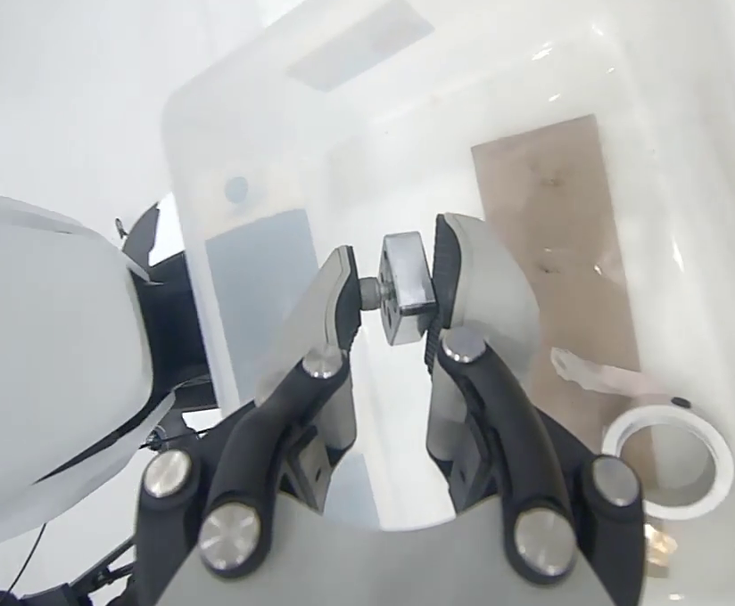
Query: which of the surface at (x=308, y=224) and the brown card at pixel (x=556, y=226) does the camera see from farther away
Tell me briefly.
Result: It's the surface at (x=308, y=224).
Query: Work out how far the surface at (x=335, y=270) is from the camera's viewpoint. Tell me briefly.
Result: The depth is 11.6 centimetres.
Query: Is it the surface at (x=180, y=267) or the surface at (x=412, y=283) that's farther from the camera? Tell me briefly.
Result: The surface at (x=180, y=267) is the farther one.
